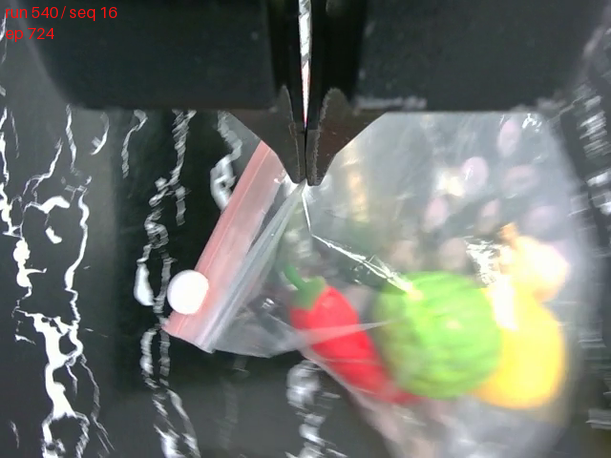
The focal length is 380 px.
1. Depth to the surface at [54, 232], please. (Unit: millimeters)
about 235 millimeters
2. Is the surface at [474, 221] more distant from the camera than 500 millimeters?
no
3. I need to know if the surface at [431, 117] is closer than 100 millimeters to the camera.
no
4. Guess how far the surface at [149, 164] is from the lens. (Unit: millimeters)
about 256 millimeters
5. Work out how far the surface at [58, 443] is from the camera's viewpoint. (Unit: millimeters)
about 218 millimeters
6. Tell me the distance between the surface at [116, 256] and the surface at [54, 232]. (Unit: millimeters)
about 40 millimeters
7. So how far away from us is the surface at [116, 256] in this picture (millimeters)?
about 242 millimeters
